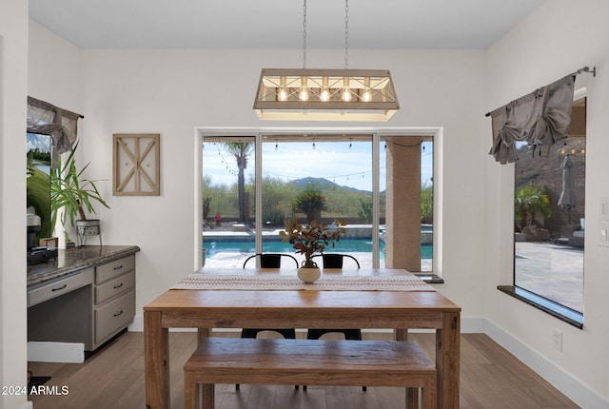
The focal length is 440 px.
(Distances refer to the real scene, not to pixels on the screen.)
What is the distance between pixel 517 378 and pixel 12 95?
395cm

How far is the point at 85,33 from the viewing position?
4090 millimetres

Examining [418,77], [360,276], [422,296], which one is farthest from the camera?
[418,77]

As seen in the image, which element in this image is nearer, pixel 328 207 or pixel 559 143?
pixel 559 143

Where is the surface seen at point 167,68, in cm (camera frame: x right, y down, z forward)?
(-139, -139, 452)

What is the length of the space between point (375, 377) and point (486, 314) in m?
2.66

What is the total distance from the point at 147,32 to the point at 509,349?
436 centimetres

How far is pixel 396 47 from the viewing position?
4449 mm

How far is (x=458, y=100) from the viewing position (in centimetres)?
452

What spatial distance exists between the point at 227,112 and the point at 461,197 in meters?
2.54

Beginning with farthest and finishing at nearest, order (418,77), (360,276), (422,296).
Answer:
1. (418,77)
2. (360,276)
3. (422,296)

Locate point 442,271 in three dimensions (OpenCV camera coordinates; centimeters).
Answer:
(143, 69, 457)

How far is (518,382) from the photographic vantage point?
3.31 meters

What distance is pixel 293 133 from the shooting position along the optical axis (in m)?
4.71

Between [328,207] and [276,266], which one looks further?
[328,207]

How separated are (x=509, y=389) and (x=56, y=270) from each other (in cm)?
338

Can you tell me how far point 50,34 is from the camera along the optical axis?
403 cm

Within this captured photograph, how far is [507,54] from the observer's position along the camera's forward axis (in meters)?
4.06

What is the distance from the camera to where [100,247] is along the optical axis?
4.35m

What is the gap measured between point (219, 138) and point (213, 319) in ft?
8.85

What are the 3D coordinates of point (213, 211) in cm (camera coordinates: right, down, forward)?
(-97, 8, 473)

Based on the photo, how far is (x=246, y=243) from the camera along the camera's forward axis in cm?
475
